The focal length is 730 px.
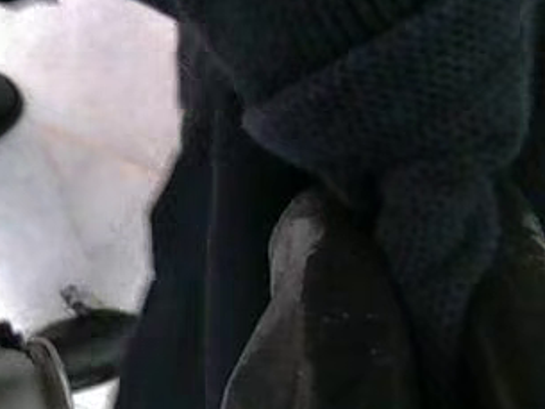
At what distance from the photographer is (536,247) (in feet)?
0.213

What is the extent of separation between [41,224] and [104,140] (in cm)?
9.9

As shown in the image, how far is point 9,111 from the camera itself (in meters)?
0.687

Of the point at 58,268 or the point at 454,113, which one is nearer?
the point at 454,113

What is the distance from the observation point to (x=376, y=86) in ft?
0.204

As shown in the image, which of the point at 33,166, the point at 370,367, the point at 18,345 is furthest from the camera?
the point at 33,166

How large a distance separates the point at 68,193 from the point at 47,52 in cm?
13.6

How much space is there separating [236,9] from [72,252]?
661mm

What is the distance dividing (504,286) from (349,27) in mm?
26

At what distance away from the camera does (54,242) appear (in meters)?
0.697

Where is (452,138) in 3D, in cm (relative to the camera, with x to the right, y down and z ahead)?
(1.6, -0.6, 6.4)

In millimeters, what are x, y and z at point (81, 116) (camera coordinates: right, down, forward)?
(-184, -84, 703)

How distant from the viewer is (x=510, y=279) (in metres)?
0.061

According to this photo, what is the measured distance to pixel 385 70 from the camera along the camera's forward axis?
2.42 inches

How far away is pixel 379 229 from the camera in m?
0.067

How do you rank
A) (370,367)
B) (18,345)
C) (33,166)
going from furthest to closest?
(33,166) → (18,345) → (370,367)

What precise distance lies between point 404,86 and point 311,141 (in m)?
0.010

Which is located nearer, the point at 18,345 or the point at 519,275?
the point at 519,275

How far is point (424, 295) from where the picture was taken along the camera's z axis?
62 mm

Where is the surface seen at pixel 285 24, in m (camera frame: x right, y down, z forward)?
(0.001, -0.016, 0.065)

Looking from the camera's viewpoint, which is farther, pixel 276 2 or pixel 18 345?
pixel 18 345

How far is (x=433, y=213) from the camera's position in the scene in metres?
0.064
